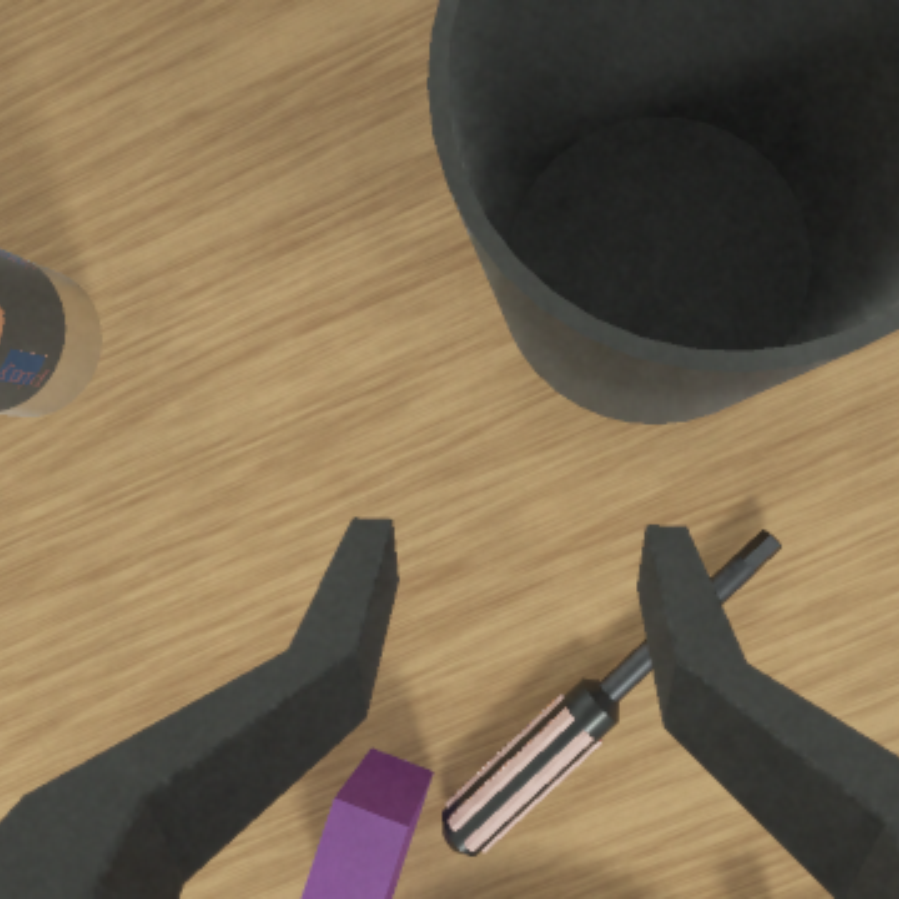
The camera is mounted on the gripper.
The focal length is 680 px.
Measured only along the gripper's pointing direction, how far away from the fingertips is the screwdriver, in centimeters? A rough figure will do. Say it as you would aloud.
four centimetres
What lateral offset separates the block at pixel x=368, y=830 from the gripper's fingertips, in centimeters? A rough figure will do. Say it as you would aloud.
left: four centimetres
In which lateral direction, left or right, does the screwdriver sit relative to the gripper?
right
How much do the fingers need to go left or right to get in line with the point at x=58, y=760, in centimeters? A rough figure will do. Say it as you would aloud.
left: fourteen centimetres
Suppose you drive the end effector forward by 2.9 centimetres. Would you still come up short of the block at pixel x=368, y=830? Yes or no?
no
